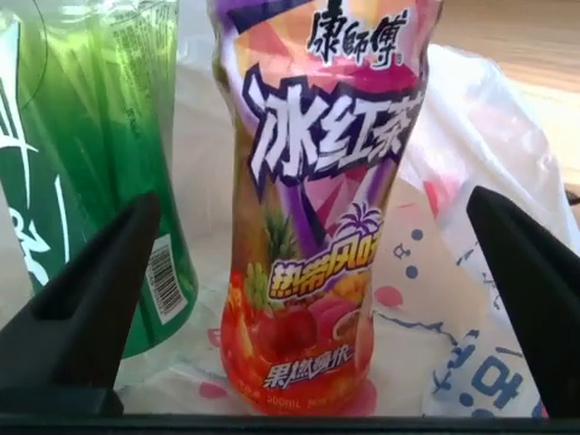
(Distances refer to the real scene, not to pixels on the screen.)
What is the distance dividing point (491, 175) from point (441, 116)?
37 millimetres

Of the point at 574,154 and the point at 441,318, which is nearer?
the point at 441,318

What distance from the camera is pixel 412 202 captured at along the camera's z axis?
235mm

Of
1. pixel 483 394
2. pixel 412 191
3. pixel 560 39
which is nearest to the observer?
pixel 483 394

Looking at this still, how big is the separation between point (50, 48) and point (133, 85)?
1.00 inches

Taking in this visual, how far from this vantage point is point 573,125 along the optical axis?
372mm

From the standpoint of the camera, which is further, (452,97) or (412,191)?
(412,191)

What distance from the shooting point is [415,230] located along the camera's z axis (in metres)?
0.230

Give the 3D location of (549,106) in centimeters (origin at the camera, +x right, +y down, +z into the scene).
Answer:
(24.6, -10.5, 37.4)

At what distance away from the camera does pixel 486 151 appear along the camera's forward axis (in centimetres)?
18.8

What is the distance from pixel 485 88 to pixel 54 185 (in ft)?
0.591

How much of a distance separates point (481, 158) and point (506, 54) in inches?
9.75

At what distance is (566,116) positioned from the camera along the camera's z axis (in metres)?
0.372

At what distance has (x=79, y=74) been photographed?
0.119 meters

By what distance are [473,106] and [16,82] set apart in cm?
18.0

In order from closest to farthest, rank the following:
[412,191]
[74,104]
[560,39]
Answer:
[74,104] → [412,191] → [560,39]

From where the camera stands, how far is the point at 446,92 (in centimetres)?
18.7

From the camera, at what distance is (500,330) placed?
0.631ft

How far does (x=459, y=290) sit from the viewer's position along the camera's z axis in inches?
8.15

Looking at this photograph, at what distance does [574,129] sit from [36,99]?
0.432 m

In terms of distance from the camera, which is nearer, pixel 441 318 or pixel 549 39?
pixel 441 318

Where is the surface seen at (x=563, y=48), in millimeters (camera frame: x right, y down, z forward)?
(245, -151, 352)

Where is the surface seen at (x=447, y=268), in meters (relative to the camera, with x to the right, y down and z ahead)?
(0.085, 0.028, 0.213)
